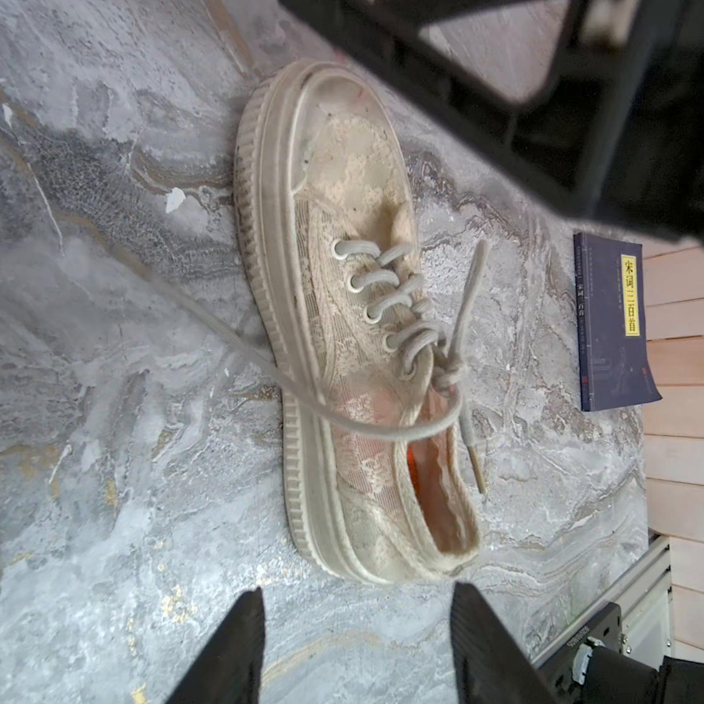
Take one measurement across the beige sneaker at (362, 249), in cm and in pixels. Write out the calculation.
Physical size ≈ 22.2 cm
Edge pixels: (330, 64), (420, 578)
Apparent size = sqrt((420 - 330)^2 + (578 - 64)^2) = 522 px
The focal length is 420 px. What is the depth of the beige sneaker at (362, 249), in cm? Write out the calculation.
Distance = focal length * physical size / apparent size = 420 * 22.2 / 522 = 17.9 cm
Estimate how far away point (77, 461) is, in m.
0.17
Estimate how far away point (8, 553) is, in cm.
15.3
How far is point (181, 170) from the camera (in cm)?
19.6
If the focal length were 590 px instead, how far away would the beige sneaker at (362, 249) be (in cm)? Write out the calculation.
Distance = focal length * physical size / apparent size = 590 * 22.2 / 522 = 25.1 cm
